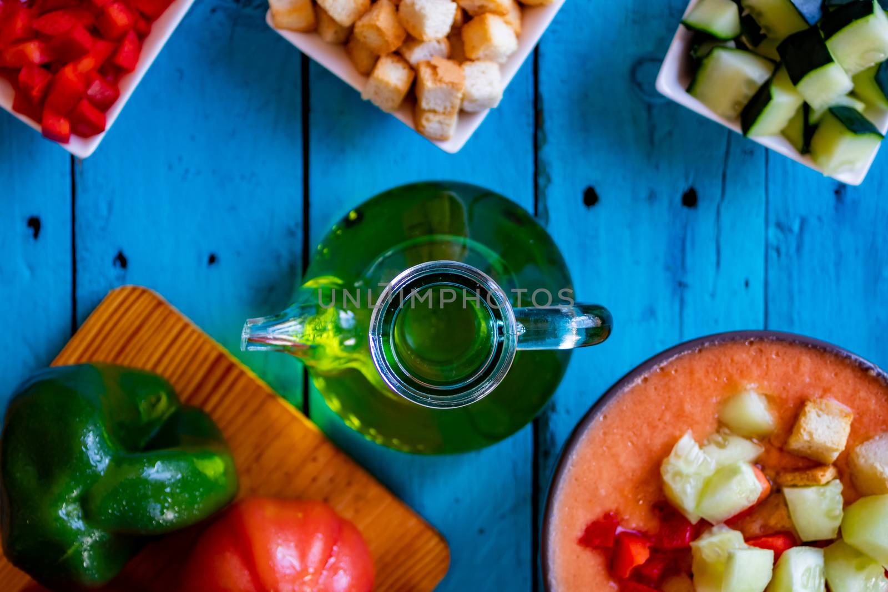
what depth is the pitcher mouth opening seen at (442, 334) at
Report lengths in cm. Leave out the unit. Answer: 48
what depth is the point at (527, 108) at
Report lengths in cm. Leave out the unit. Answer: 65
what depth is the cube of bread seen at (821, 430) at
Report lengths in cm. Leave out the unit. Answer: 53
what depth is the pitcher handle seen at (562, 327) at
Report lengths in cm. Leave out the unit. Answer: 48
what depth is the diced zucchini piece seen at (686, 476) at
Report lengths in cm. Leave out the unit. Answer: 53
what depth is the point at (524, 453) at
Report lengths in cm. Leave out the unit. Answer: 65
